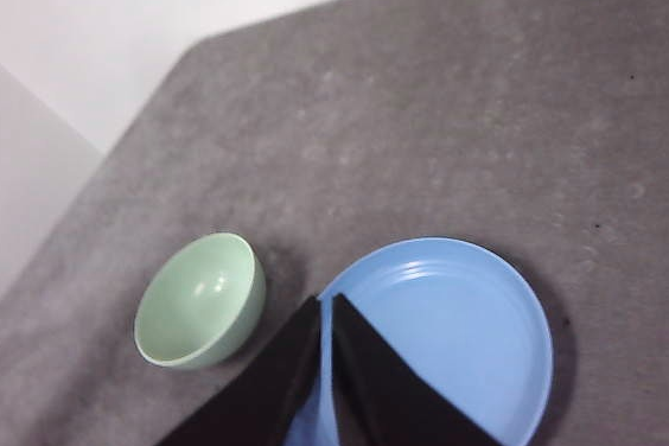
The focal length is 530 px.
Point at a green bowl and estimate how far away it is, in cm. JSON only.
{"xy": [202, 304], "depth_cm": 54.7}
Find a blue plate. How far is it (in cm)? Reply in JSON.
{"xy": [452, 307], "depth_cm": 41.8}
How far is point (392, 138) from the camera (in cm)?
58.3
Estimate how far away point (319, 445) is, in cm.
38.3
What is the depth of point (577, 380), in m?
0.345
